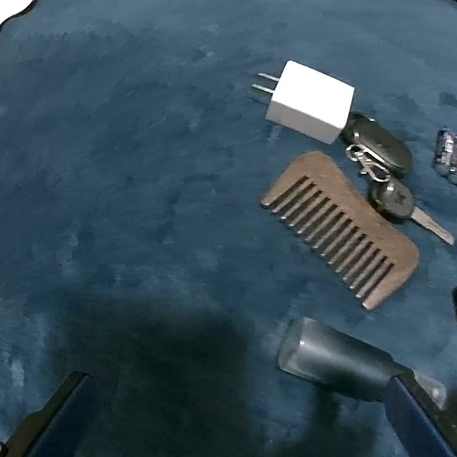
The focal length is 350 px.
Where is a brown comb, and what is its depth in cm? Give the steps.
Position in the image: (342, 230)
Opposite edges: (284, 170), (401, 286)
Apparent size = sqrt((401 - 284)^2 + (286 - 170)^2) = 165 px
Real size: about 9.2 cm
Distance from the camera = focal length * real size / apparent size = 350 * 9.2 / 165 = 19.5 cm
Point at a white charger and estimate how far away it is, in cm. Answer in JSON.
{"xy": [311, 101], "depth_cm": 18.1}
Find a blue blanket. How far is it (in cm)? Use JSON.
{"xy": [135, 157], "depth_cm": 17.7}
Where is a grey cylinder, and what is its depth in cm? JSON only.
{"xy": [336, 358], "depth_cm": 14.4}
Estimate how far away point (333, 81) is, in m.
0.186
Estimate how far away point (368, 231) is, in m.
0.183
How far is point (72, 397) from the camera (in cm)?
8.8
